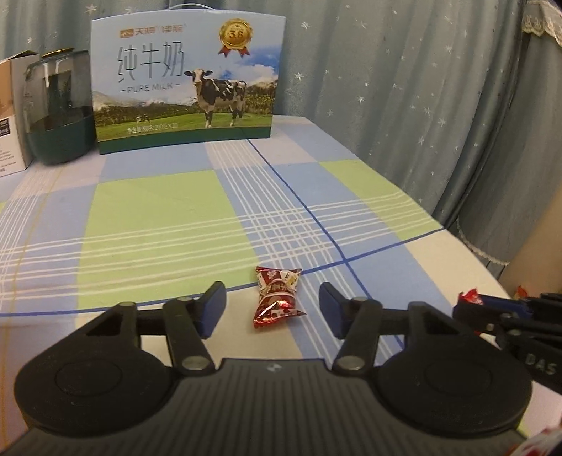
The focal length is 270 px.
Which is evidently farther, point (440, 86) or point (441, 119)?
point (441, 119)

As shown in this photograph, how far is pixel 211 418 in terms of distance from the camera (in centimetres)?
4.2

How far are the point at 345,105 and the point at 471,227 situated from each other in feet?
2.689

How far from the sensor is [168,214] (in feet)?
0.779

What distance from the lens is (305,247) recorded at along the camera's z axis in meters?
0.231

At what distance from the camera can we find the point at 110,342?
0.060 meters

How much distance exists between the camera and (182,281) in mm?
184

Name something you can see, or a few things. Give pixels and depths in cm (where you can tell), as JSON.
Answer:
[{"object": "red candy", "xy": [471, 297], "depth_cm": 15.6}, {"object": "checked tablecloth", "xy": [156, 225], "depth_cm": 22.3}, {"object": "dark green jar", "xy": [58, 108]}]

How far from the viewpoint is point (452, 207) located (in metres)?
1.100

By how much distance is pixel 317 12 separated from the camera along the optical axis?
453 millimetres

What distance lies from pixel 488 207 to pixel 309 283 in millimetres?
1090

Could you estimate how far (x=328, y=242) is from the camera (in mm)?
241

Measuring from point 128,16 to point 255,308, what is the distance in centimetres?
37.0

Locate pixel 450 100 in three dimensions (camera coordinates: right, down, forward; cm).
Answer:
(61.2, -45.2, 72.8)

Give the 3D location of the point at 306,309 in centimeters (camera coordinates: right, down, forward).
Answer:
(1.8, 5.8, 18.3)

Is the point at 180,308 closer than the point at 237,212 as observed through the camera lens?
Yes

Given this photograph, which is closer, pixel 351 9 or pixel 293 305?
pixel 293 305

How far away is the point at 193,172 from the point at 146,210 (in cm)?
8.5
